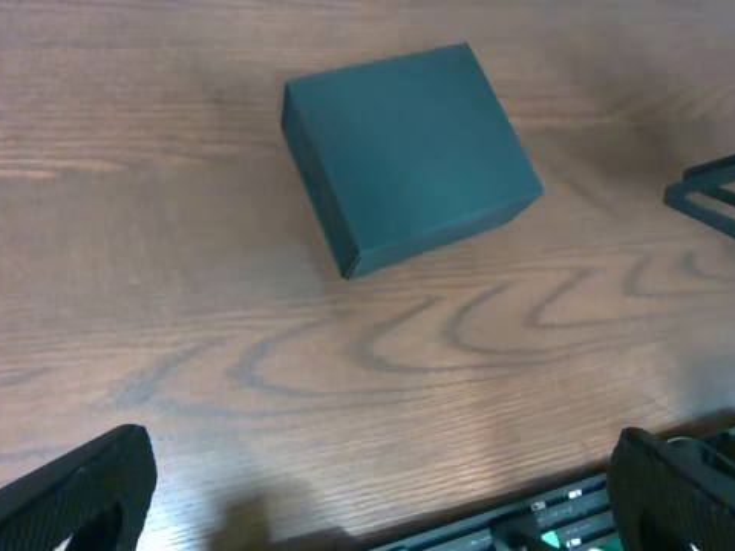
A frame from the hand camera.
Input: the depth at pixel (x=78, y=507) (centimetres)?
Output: 7.4
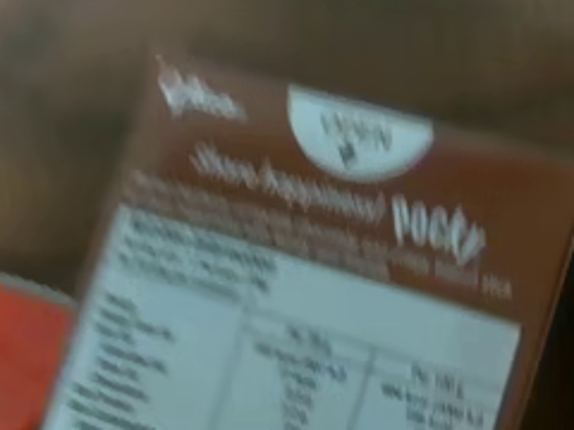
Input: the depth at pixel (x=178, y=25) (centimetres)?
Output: 17.8
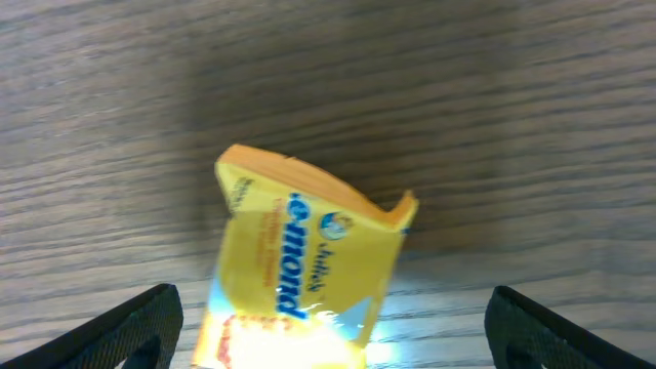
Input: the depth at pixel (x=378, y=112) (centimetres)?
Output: 11.2
